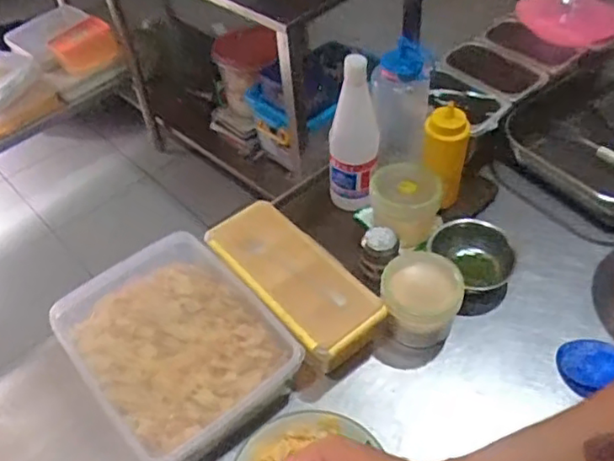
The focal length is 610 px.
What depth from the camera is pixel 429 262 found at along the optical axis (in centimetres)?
78.6

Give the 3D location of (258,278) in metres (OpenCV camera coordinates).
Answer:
(-0.064, 0.063, 0.801)

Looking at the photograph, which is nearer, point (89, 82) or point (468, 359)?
point (468, 359)

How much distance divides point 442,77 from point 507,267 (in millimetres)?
330

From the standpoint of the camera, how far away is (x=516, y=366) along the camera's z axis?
780 millimetres

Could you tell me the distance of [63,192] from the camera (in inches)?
80.78

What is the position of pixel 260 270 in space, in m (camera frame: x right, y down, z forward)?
(-0.062, 0.054, 0.809)

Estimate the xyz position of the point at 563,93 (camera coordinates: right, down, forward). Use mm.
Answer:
(455, -244, 1086)

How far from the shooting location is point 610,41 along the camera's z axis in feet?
3.521

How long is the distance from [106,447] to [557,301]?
0.616 m

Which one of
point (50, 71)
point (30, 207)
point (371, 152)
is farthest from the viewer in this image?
point (30, 207)

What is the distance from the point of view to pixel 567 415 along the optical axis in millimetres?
427

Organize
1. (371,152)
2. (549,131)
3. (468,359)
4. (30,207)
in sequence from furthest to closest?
1. (30,207)
2. (549,131)
3. (371,152)
4. (468,359)

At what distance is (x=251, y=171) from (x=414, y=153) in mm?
1042

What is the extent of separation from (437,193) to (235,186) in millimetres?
1291

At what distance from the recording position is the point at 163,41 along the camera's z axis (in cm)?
203.0

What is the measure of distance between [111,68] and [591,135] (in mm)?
1407

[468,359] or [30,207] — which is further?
[30,207]

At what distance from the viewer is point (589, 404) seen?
42.8 centimetres

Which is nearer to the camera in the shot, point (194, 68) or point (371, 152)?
point (371, 152)

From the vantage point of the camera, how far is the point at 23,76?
1692mm

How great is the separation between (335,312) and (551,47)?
2.017 ft

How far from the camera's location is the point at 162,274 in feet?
2.704
